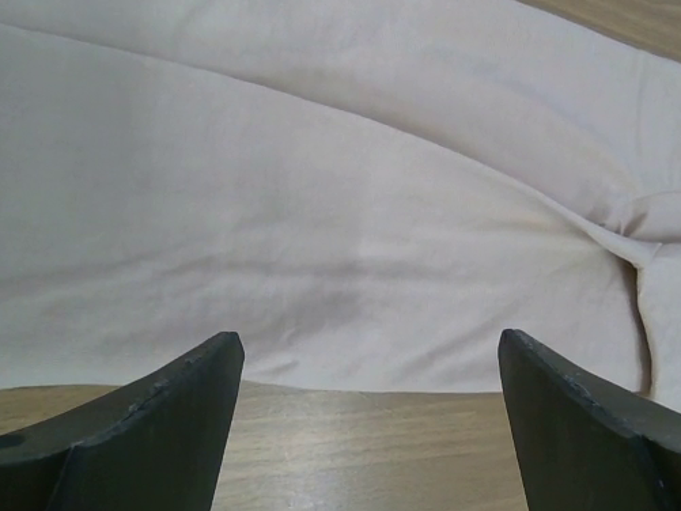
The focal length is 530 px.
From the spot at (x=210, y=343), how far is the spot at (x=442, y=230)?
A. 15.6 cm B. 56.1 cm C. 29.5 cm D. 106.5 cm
A
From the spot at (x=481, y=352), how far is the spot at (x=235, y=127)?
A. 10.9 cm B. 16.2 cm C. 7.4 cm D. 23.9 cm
B
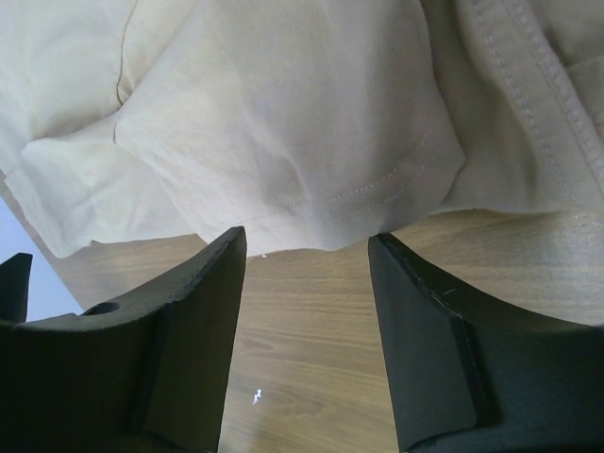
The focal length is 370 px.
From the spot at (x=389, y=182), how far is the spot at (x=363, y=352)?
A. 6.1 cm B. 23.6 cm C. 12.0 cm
C
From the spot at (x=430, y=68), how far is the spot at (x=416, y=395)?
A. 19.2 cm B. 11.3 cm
B
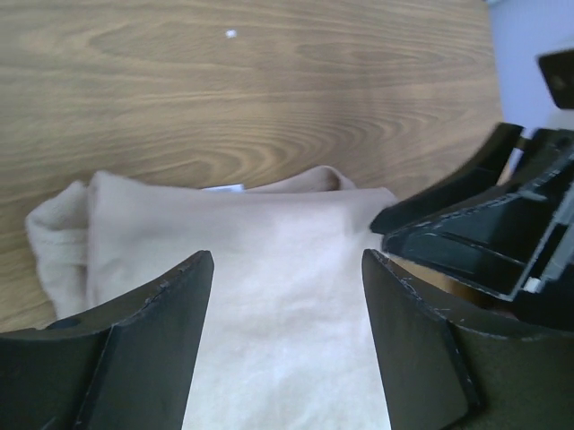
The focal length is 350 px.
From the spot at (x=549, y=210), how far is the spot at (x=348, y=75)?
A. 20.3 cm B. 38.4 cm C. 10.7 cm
A
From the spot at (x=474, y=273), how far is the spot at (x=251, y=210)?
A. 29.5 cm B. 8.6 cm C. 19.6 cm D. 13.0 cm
D
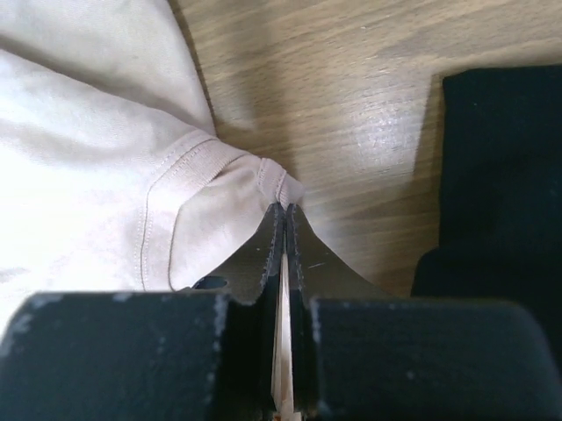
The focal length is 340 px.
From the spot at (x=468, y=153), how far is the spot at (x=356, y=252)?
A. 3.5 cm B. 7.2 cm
B
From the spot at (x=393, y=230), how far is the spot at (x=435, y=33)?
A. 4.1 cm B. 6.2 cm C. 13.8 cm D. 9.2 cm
D
